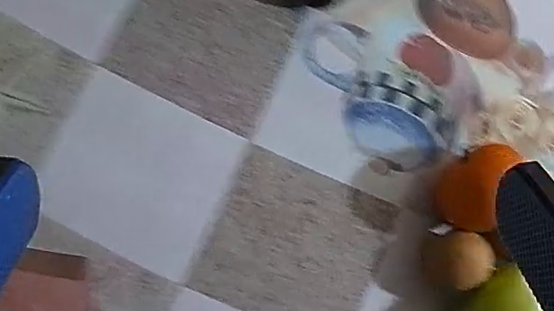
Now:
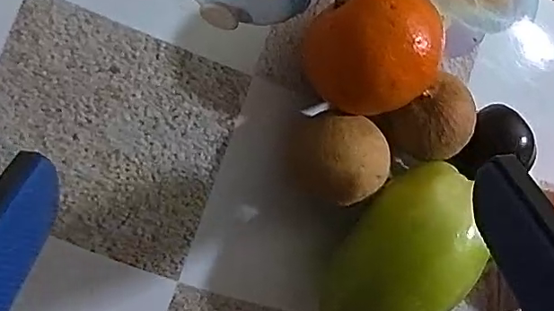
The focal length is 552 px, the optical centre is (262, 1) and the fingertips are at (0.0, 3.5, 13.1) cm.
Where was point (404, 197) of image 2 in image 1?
[499, 285]
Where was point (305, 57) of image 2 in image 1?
[435, 193]
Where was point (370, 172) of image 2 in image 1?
[478, 269]
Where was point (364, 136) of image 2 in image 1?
[475, 246]
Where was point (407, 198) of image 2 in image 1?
[500, 286]
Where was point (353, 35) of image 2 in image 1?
[468, 178]
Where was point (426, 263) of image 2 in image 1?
out of view
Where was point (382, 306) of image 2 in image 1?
out of view
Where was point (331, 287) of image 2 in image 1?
out of view
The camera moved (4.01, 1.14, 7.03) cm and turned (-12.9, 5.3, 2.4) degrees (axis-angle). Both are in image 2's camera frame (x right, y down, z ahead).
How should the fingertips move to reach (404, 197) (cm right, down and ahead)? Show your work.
Same point in image 1: (499, 285)
Lens distortion: too large to triangulate
Estimated depth ≈ 12.6 cm
Right of the camera ≈ 3.5 cm
Down from the camera ≈ 4.8 cm
Offset = (right, down, depth) − fingertips = (3.5, 4.8, 12.6) − (0.0, 3.5, 13.1) = (3.5, 1.3, -0.5) cm
If I closed now, would that point be between the fingertips? maybe
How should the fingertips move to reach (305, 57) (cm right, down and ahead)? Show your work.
Same point in image 1: (435, 193)
Lens distortion: too large to triangulate
Estimated depth ≈ 13.6 cm
Right of the camera = (x − centre x) × depth ÷ focal length = (305 − 262) × 13.6 ÷ 552 = 1.1 cm
Down from the camera = (y − centre y) × depth ÷ focal length = (57 − 1) × 13.6 ÷ 552 = 1.4 cm
Offset = (right, down, depth) − fingertips = (1.1, 1.4, 13.6) − (0.0, 3.5, 13.1) = (1.1, -2.1, 0.5) cm
If I closed now, would that point be between the fingertips? no
